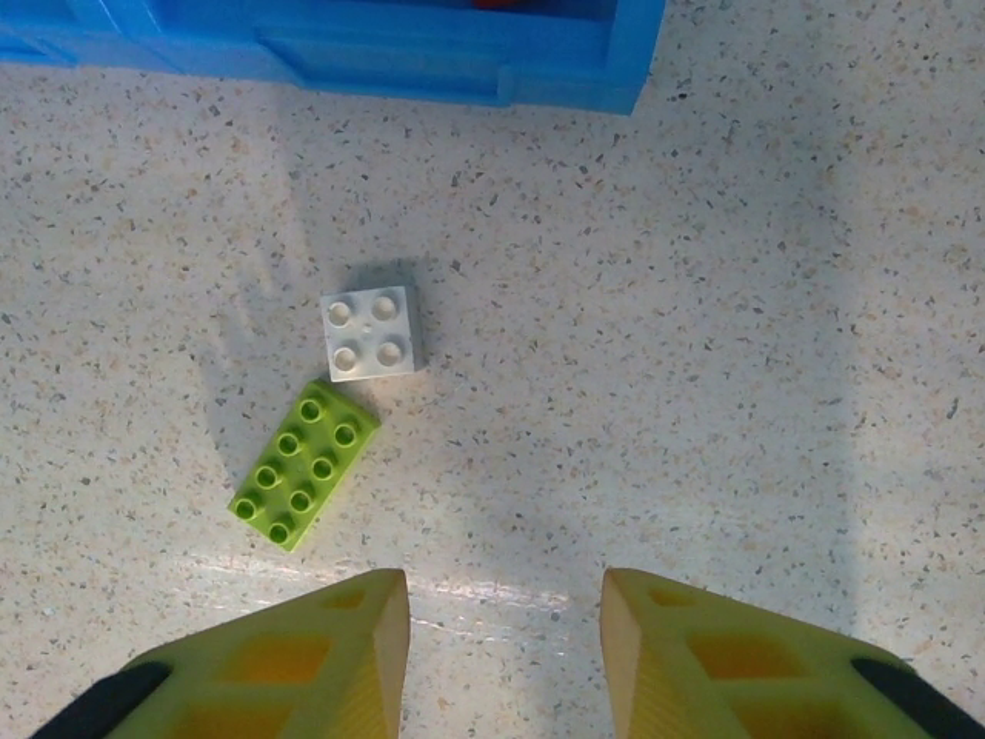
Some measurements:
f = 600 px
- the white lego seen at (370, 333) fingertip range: 14.0 cm
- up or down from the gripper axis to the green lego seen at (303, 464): down
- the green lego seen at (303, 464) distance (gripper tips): 15.8 cm
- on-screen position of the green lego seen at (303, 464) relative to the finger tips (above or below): above
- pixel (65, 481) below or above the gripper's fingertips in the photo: above
